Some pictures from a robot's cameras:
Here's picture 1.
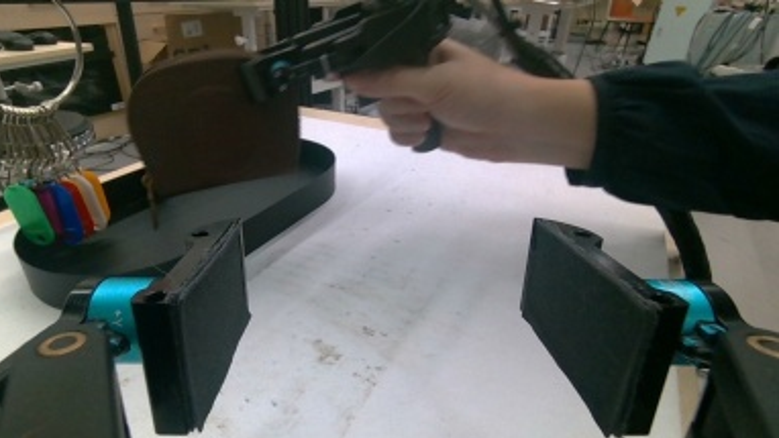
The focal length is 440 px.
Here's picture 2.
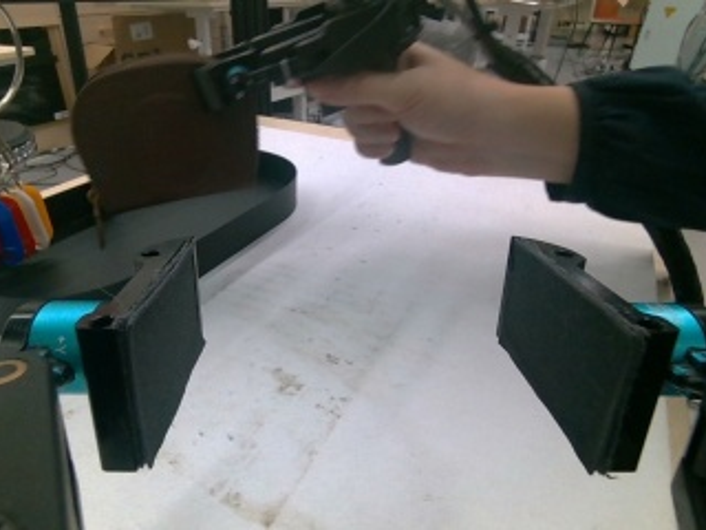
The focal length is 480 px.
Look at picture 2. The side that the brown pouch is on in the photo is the left.
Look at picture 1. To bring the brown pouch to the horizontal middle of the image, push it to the right.
